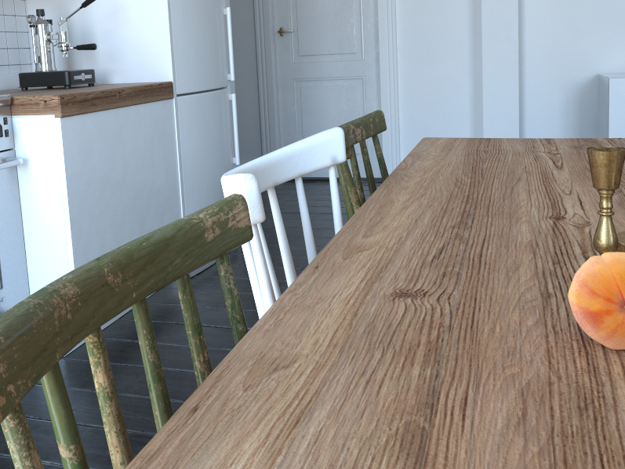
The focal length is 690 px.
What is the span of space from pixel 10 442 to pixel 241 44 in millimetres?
4860

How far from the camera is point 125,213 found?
2.56 metres

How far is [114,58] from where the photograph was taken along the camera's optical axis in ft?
9.48

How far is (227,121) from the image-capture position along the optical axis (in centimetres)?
339

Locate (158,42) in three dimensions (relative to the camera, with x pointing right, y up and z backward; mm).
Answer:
(-648, 804, -2815)

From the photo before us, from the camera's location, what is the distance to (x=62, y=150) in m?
2.17

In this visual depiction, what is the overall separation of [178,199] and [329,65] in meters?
2.38

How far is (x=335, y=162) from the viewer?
3.89ft

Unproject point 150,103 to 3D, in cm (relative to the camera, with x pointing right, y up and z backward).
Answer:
(-64, 52, -268)

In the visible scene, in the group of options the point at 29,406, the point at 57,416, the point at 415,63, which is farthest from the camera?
the point at 415,63

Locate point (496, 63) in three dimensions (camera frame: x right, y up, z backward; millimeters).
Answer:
(1195, 1101, -4413)

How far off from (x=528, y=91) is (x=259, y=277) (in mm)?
4159

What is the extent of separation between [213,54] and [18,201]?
128 cm

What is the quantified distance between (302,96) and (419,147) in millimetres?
3438

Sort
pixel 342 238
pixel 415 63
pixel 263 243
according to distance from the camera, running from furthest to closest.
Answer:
1. pixel 415 63
2. pixel 263 243
3. pixel 342 238

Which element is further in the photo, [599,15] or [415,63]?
[415,63]

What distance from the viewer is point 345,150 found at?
3.93 feet

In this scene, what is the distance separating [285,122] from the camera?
5.17 metres

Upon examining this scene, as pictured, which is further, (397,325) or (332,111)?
(332,111)

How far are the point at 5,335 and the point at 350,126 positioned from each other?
1160mm

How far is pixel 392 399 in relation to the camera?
21.4 inches

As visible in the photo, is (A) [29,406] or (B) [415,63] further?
(B) [415,63]

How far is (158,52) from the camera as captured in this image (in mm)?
2828
